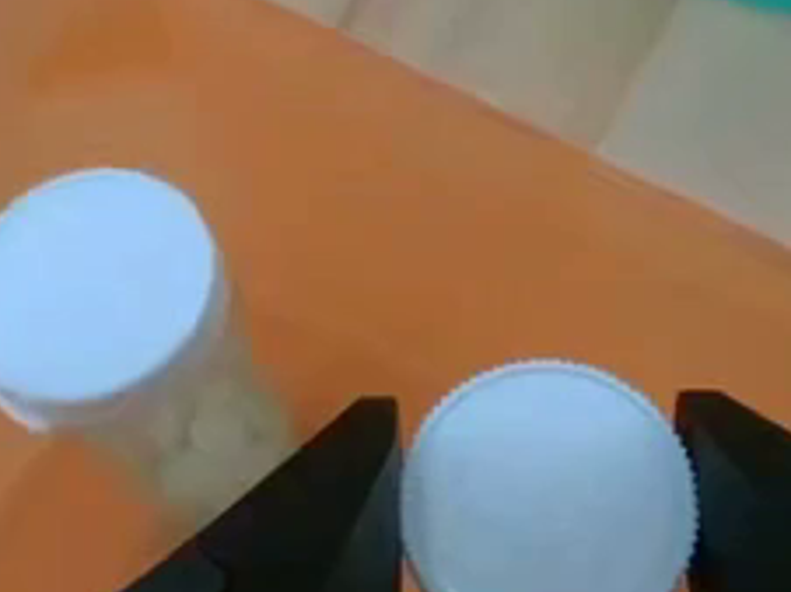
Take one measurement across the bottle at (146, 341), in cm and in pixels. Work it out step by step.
Real size ≈ 2.4 cm
Opposite edges: (6, 412), (232, 299)
Apparent size = √((232 - 6)² + (412 - 299)²) = 253 px
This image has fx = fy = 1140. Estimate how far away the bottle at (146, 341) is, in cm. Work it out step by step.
Depth = focal length × real size / apparent size = 1140 × 2.4 / 253 = 10.8 cm
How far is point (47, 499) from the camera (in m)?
0.17
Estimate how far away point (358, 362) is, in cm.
17.5
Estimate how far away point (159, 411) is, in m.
0.12
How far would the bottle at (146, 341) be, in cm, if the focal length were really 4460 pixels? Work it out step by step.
Depth = focal length × real size / apparent size = 4460 × 2.4 / 253 = 42.3 cm
